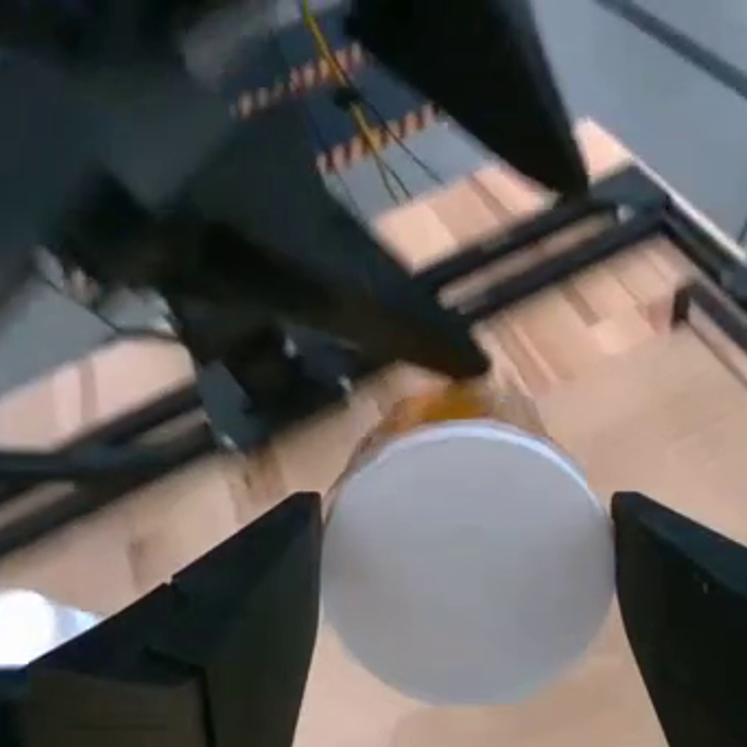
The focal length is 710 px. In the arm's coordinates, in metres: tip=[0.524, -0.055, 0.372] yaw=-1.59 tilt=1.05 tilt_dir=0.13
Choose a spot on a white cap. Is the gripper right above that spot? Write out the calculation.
White cap: at (468, 560)
Where the gripper would land: (475, 519)
Gap right in the image ≈ -0.002 m
Gap up in the image ≈ -0.005 m
Image right, in the arm's axes = (cos(yaw), sin(yaw)) = (cos(-1.59), sin(-1.59)) = (-0.019, -1.000)
Image up, in the arm's axes = (-sin(yaw), cos(yaw)) = (1.000, -0.019)
Move = gap right * image right + gap up * image up = -0.002 * (-0.019, -1.000) + (-0.005) * (1.000, -0.019) = (-0.005, 0.002) m
Goal = tip + move = (0.524, -0.055) + (-0.005, 0.002) = (0.519, -0.053) m
Distance to move = sqrt((-0.005)^2 + 0.002^2) = 0.005 m
Lined up (within 0.02 m)? 0.005 < 0.02, so yes
